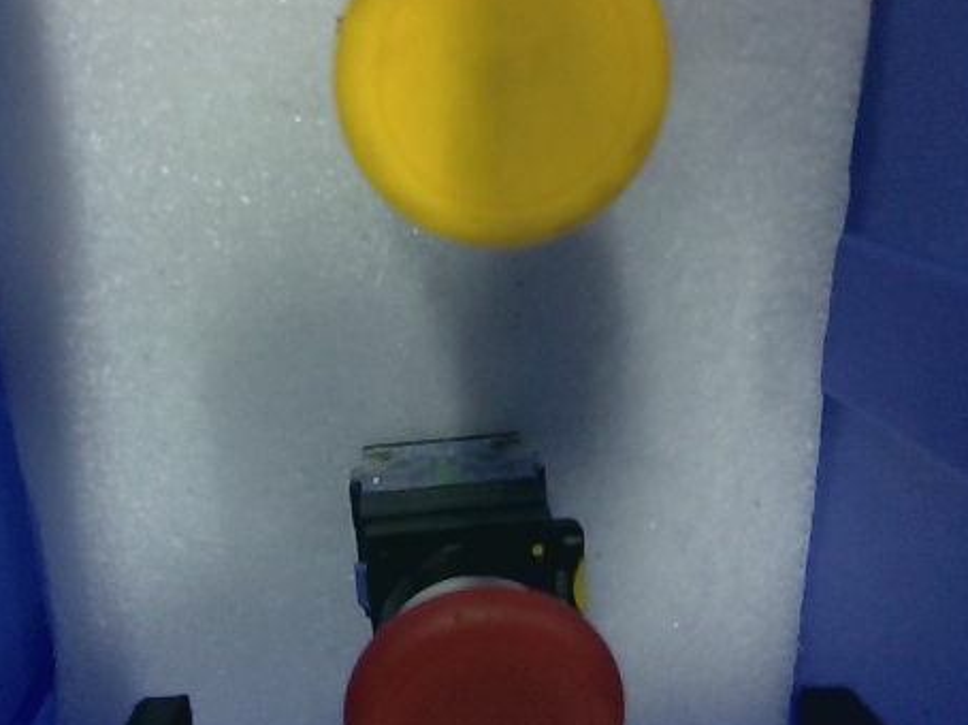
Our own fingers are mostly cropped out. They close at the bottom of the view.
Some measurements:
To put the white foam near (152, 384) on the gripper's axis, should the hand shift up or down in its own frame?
up

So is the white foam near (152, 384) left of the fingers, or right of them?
left

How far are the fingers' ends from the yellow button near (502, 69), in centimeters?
10.4 centimeters

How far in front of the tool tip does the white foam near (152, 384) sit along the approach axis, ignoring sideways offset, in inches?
1.6 inches

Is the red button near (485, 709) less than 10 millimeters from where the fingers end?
no

